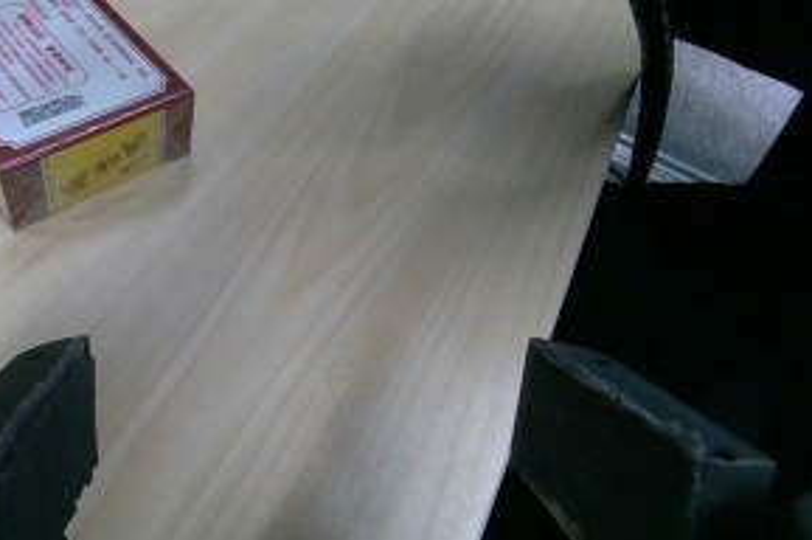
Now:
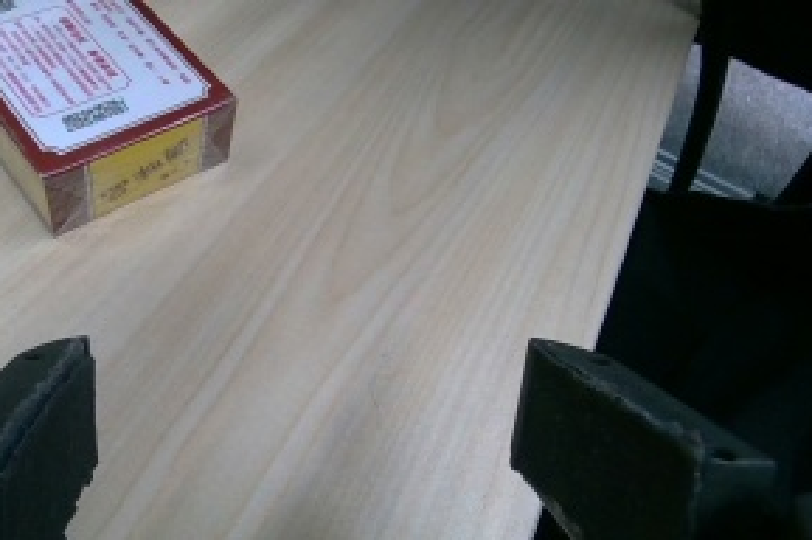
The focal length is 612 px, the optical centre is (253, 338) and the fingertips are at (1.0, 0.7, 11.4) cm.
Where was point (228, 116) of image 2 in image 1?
[187, 110]
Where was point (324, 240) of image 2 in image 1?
[284, 231]
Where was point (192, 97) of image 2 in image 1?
[149, 91]
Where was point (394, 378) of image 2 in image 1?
[352, 366]
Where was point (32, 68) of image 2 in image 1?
out of view
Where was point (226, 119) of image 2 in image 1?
[184, 113]
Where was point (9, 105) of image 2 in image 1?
out of view
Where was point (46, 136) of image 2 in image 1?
[2, 131]
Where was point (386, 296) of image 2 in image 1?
[345, 286]
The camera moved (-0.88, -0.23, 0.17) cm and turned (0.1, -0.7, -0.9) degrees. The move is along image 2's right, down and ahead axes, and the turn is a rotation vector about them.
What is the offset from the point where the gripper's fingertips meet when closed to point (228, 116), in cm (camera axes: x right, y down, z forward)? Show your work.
Same point in image 1: (187, 110)
Lens distortion: small
With the camera's turn undone = (187, 110) rotated by (-0.1, 0.7, 0.9) degrees = (198, 111)
Disparity in x = 198 - 228 = -30 px
Pixels from centre = 198 - 253 = -55 px
Depth = (focal length * move right - pixels from centre * move ahead) / disparity = (612 * (-0.88) - (-55) * 0.17) / (-30) = (-538.56 - (-9.35)) / (-30) = -529.21 / (-30) = 17.6 cm
Right of the camera = (x - centre x) * depth / focal length = (228 - 253) * 17.6 / 612 = -0.7 cm
Down from the camera = (y - centre y) * depth / focal length = (116 - 338) * 17.6 / 612 = -6.4 cm
From the fingertips = (right, down, depth) - fingertips = (-0.7, -6.4, 17.6) - (1.0, 0.7, 11.4) = (-1.7, -7.1, 6.2) cm
Between the fingers? no
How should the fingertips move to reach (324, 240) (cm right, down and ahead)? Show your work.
Same point in image 1: (284, 231)
Lens distortion: small
With the camera's turn undone = (284, 231) rotated by (-0.1, 0.7, 0.9) degrees = (293, 233)
Disparity in x = 293 - 324 = -31 px
Pixels from centre = 293 - 253 = 40 px
Depth = (focal length * move right - pixels from centre * move ahead) / disparity = (612 * (-0.88) - 40 * 0.17) / (-31) = (-538.56 - 6.8) / (-31) = -545.36 / (-31) = 17.6 cm
Right of the camera = (x - centre x) * depth / focal length = (324 - 253) * 17.6 / 612 = 2.0 cm
Down from the camera = (y - centre y) * depth / focal length = (240 - 338) * 17.6 / 612 = -2.8 cm
From the fingertips = (right, down, depth) - fingertips = (2.0, -2.8, 17.6) - (1.0, 0.7, 11.4) = (1.0, -3.5, 6.2) cm
Between the fingers? no
